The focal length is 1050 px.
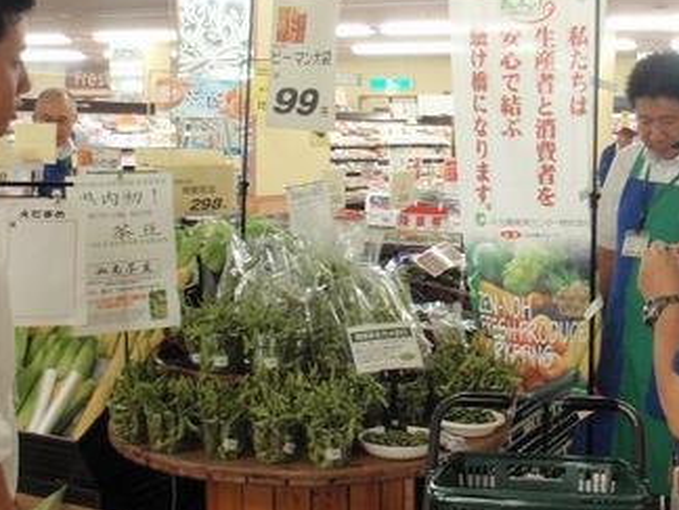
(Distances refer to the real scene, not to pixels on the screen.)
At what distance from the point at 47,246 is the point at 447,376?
120cm

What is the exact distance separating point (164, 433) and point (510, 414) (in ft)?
3.07

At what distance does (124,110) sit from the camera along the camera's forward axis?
12.6m

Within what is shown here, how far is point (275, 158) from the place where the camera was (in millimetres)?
8386

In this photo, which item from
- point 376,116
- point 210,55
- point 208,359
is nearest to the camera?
point 208,359

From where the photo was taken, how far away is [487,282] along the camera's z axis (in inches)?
141

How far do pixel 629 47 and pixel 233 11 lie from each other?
14.2 m

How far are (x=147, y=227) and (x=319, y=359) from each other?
655 mm

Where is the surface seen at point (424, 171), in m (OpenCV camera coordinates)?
(1.12, -1.10, 13.75)

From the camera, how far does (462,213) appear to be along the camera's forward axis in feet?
11.9

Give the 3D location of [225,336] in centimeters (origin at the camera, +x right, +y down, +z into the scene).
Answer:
(-33, 24, 309)

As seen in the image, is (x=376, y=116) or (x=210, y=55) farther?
(x=376, y=116)

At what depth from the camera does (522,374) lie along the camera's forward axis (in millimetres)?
3459

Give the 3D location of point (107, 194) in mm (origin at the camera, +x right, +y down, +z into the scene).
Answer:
(-673, -177, 3119)

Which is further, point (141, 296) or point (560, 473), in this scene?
point (141, 296)

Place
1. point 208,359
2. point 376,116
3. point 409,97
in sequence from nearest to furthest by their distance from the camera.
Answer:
point 208,359
point 376,116
point 409,97

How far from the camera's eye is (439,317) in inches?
134

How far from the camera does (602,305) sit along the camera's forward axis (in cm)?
341

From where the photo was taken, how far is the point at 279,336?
9.88 feet

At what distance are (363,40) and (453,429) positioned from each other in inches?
701

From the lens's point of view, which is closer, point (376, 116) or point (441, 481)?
point (441, 481)

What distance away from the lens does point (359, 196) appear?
37.9 ft

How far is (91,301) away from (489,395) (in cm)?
131
